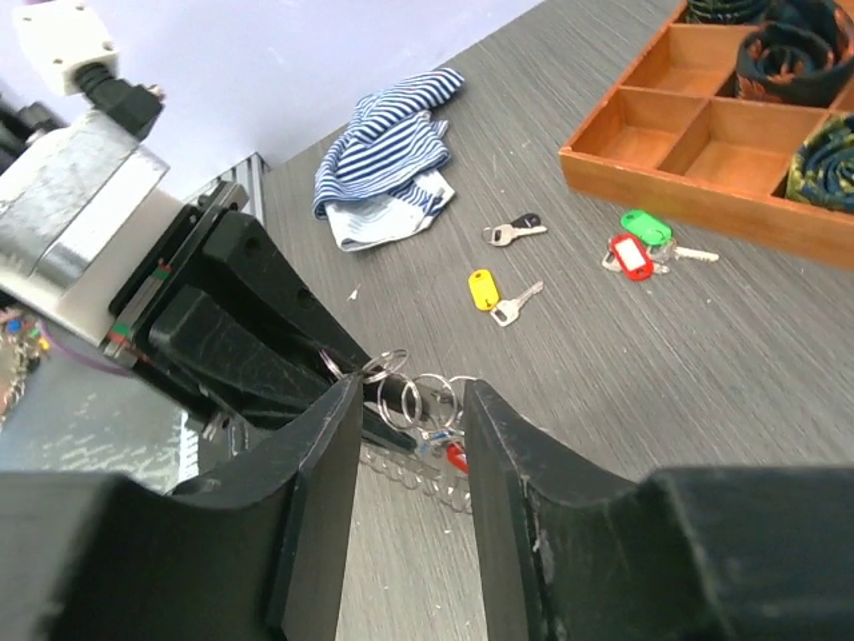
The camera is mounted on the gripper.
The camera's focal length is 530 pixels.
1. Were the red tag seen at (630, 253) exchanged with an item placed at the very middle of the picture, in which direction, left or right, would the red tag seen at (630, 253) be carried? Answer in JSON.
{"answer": "left"}
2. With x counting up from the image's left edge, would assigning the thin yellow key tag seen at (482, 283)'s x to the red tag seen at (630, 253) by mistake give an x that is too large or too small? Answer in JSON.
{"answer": "too small"}
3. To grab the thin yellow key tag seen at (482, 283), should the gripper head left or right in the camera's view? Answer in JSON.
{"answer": "right"}
